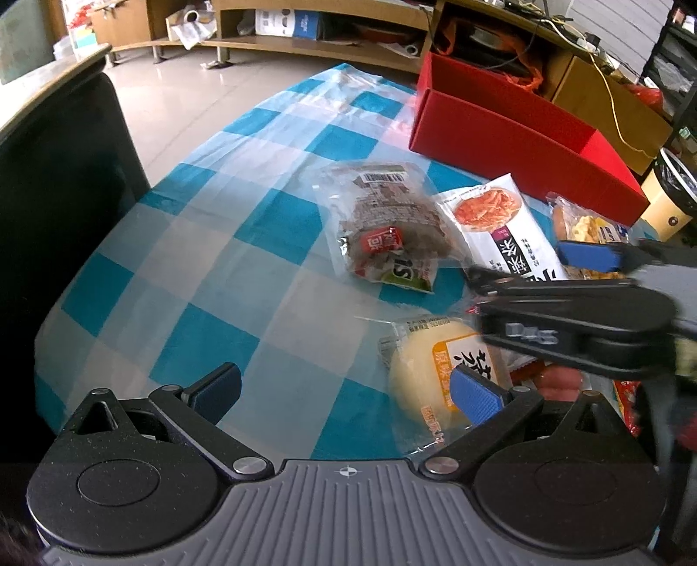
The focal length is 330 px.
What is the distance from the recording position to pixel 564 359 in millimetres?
103

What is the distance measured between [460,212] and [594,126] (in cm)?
92.8

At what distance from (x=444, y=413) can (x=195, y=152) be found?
0.969 feet

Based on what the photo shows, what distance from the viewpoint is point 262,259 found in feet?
0.705

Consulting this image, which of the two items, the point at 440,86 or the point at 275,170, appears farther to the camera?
the point at 440,86

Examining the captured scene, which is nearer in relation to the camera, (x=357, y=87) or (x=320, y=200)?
(x=320, y=200)

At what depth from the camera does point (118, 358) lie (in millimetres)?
170

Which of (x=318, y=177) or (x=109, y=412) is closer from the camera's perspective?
(x=109, y=412)

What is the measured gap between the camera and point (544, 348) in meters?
0.111

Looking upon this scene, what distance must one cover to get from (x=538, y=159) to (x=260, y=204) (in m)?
0.255

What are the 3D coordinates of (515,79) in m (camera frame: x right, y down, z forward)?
(0.502, -0.639, 0.718)

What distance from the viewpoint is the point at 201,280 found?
0.666 ft

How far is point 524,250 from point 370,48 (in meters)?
0.988

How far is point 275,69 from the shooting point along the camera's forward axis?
0.921m

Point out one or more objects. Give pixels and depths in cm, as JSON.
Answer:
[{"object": "table", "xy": [209, 262], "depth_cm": 21.0}]

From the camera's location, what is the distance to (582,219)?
225mm

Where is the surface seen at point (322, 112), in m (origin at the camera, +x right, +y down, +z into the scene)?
(-0.027, -0.197, 0.314)

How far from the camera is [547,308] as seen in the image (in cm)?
11.0
